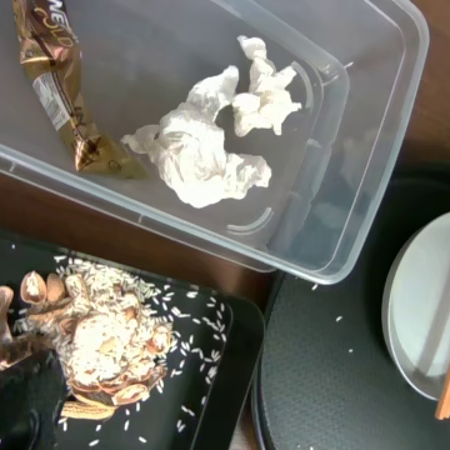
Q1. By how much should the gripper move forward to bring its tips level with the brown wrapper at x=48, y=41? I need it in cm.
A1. 18.6 cm

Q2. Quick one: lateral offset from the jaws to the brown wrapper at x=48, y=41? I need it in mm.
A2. left 126 mm

